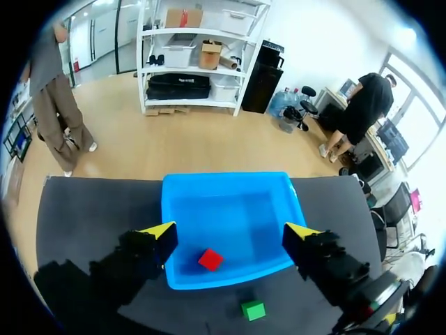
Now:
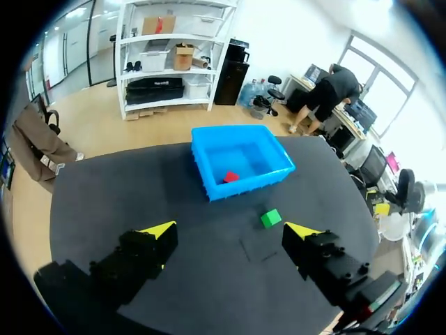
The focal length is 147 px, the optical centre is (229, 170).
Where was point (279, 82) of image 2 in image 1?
[313, 94]
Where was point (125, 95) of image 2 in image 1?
[146, 89]
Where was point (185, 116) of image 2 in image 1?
[207, 119]
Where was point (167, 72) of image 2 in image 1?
[192, 69]
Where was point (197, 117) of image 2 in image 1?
[221, 122]
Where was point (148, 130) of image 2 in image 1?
[165, 129]
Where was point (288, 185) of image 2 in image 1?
hidden
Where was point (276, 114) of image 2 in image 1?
[306, 128]
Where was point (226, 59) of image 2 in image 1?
[258, 62]
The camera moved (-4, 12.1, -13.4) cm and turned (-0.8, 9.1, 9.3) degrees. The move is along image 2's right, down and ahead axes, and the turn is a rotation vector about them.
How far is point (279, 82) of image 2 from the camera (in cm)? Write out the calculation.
Match in image 1: (313, 94)
Lens distortion: too large to triangulate
Depth ≈ 192.9 cm
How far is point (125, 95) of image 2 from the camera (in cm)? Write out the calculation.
Match in image 1: (146, 89)
Lens distortion: too large to triangulate
Depth ≈ 119.3 cm
